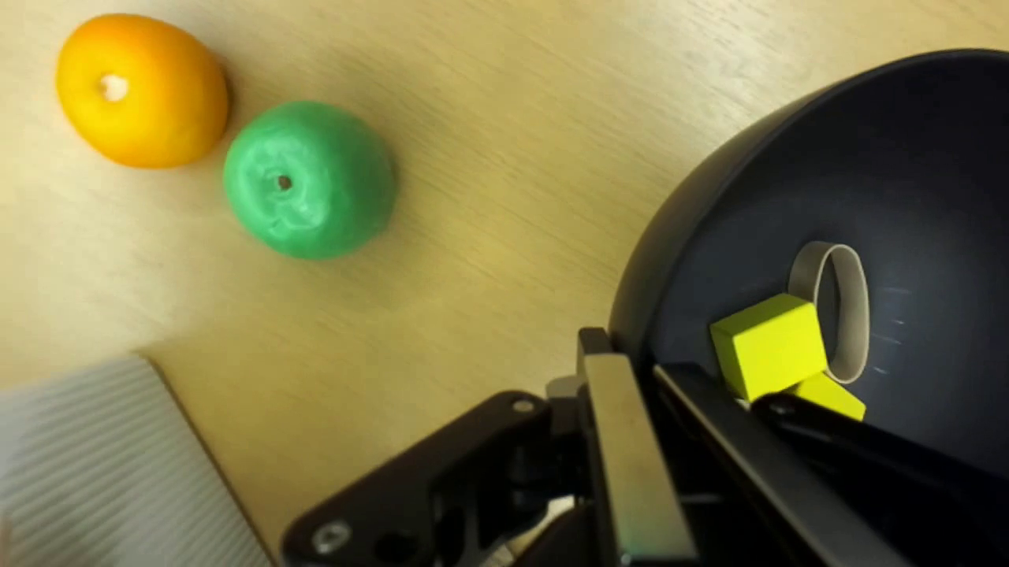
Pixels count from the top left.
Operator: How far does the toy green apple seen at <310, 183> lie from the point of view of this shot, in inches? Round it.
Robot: about 10 in
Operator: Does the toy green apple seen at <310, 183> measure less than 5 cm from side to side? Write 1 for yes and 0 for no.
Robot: 0
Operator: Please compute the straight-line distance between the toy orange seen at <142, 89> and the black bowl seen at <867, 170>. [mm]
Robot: about 308 mm
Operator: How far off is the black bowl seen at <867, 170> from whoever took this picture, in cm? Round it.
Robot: about 18 cm
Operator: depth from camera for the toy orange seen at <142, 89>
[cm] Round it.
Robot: about 28 cm
